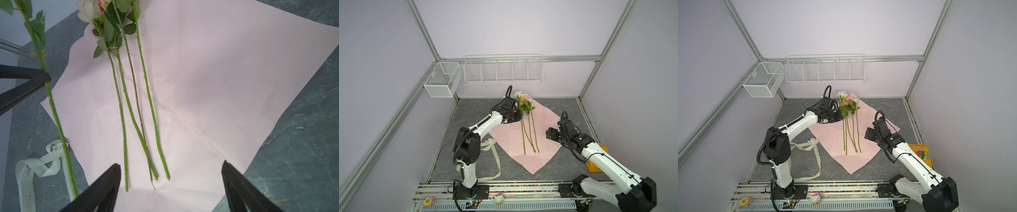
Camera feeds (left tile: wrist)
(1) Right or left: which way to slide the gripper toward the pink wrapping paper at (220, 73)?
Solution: right
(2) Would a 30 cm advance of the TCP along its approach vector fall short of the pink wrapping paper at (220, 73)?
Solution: no
